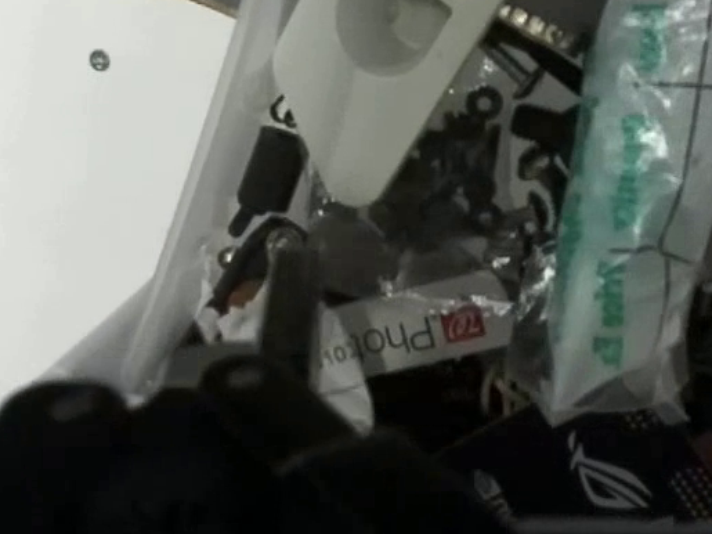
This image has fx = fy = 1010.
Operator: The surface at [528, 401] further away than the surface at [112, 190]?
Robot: No.
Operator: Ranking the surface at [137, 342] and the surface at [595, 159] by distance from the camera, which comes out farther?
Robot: The surface at [137, 342], it's more distant.
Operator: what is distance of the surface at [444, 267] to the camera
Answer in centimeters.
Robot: Looks like 22.1 centimetres.
